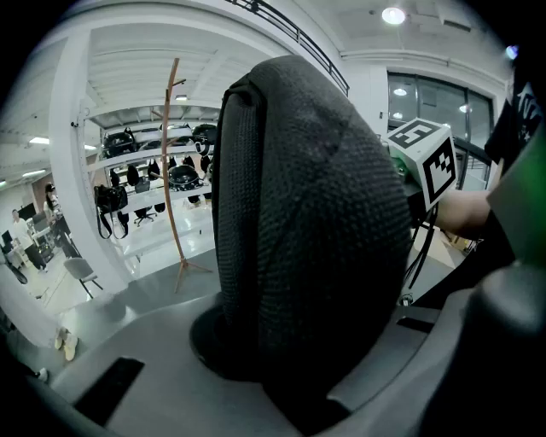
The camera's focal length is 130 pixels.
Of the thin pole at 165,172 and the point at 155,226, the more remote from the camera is the point at 155,226.
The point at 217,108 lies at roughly 1.045 meters from the camera.
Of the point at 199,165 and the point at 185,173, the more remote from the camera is the point at 199,165.
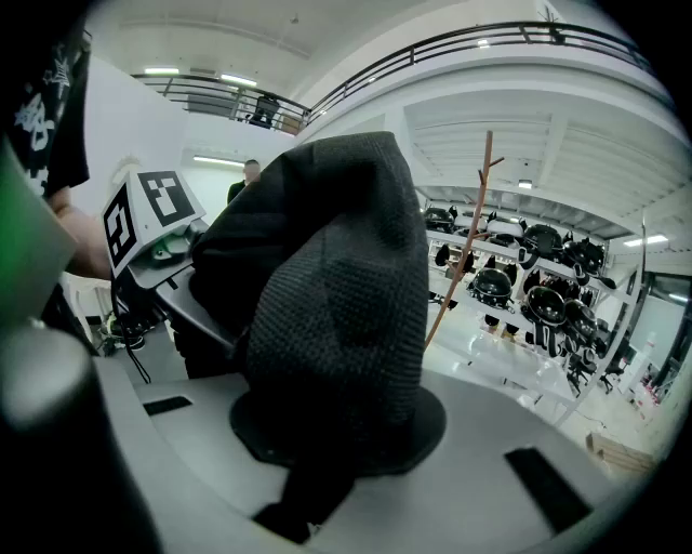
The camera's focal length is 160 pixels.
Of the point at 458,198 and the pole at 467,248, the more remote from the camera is the point at 458,198.
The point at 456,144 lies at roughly 1.761 meters from the camera.
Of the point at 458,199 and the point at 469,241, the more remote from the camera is the point at 458,199.
